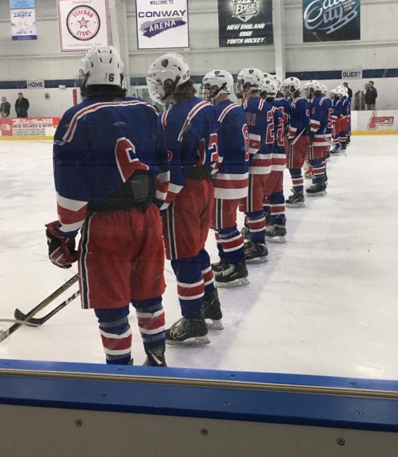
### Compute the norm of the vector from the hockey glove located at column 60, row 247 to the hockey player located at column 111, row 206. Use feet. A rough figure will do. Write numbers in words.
Two feet.

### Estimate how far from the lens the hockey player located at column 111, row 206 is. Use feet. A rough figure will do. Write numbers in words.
Fifteen feet.

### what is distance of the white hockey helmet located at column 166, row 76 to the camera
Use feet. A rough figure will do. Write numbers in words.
Fifteen feet.

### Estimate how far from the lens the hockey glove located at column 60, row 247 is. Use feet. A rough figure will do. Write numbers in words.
Sixteen feet.

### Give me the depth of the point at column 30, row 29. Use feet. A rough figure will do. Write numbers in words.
Fifteen feet.

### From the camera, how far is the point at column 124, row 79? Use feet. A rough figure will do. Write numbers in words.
Fifteen feet.

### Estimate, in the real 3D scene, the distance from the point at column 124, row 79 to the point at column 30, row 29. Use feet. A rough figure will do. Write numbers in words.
Two feet.

